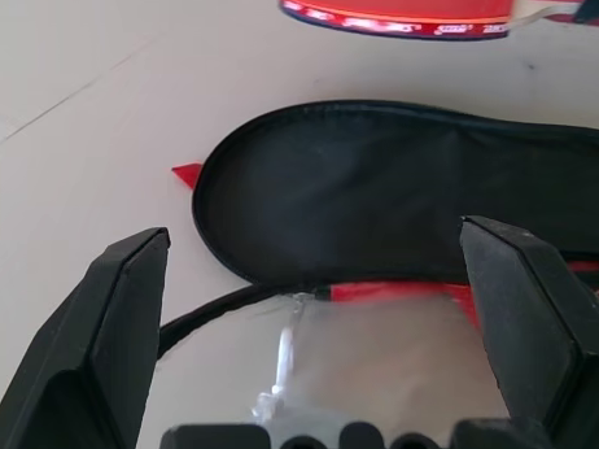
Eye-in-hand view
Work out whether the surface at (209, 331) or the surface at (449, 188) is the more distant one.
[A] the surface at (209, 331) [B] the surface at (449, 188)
[B] the surface at (449, 188)
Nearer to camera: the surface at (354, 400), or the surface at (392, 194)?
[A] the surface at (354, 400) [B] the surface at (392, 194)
[A] the surface at (354, 400)
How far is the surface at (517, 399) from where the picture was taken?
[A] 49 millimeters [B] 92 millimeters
[B] 92 millimeters
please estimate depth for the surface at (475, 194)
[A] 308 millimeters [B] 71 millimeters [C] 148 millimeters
[A] 308 millimeters
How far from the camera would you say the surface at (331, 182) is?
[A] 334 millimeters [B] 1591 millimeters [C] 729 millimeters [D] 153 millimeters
[A] 334 millimeters
